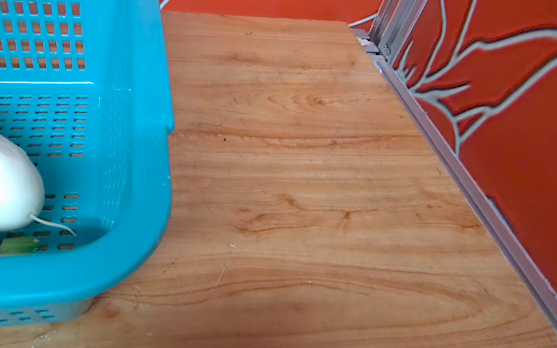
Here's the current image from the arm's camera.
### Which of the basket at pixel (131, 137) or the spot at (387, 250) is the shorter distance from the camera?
basket at pixel (131, 137)

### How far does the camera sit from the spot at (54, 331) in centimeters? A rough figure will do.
17

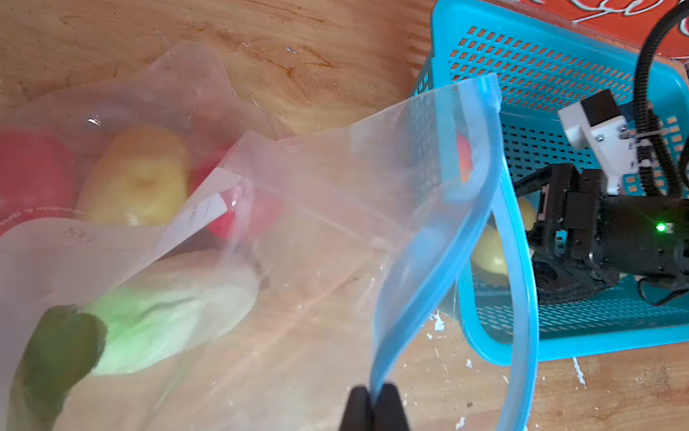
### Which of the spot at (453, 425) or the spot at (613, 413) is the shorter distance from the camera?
spot at (453, 425)

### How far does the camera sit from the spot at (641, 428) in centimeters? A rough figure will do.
45

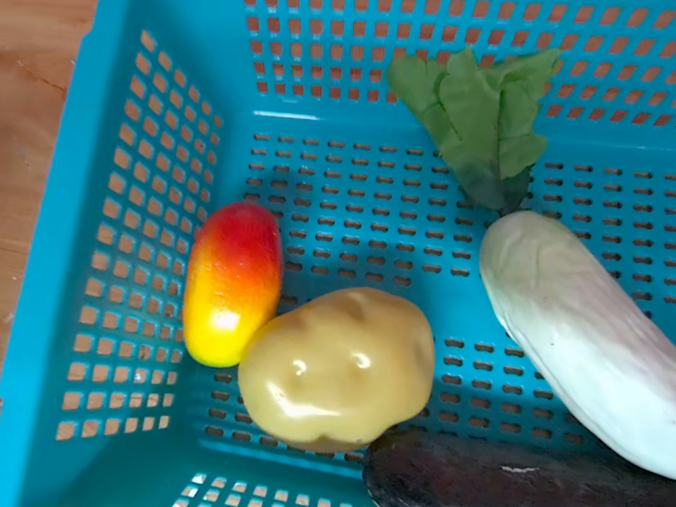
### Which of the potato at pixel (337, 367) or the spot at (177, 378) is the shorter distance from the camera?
potato at pixel (337, 367)

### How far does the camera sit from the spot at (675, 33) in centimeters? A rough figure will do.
23

